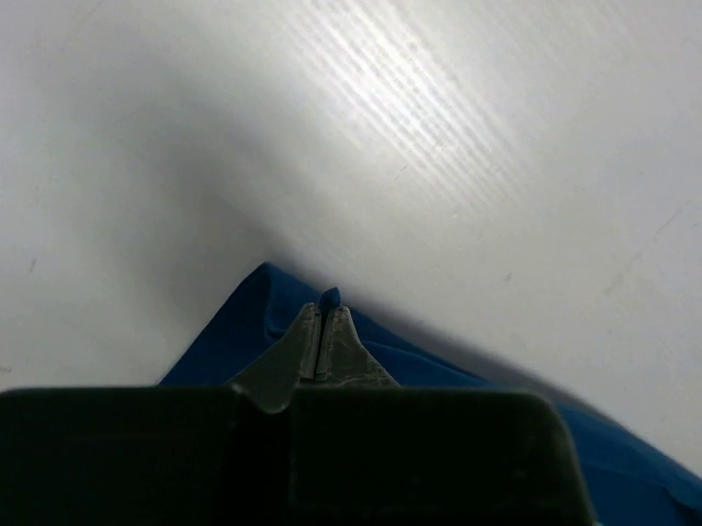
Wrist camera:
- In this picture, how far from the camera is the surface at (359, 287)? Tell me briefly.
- Somewhere near 22.4 centimeters.
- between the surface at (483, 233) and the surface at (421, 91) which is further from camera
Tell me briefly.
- The surface at (483, 233), by depth.
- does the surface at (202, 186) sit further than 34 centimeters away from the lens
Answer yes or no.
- no
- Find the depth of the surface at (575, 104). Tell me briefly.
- Estimated at 20.1 centimeters.
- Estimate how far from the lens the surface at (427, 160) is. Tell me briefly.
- Looks like 20.3 centimeters.
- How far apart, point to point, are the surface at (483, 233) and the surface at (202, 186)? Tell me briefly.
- Around 13.9 centimeters.
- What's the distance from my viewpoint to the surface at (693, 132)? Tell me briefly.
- Estimated at 21.2 centimeters.
